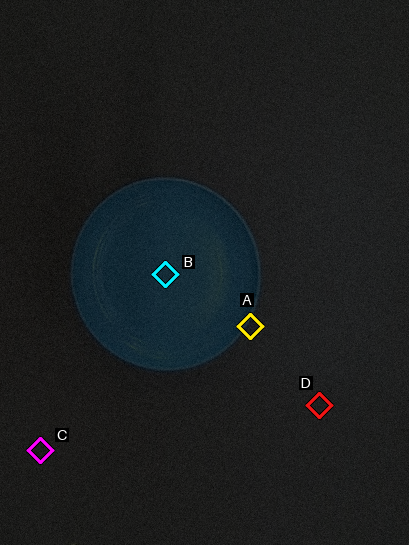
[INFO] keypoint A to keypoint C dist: 27 cm
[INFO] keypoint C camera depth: 59 cm
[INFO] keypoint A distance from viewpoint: 56 cm
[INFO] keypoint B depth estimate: 56 cm
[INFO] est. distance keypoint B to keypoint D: 21 cm
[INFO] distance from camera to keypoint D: 56 cm
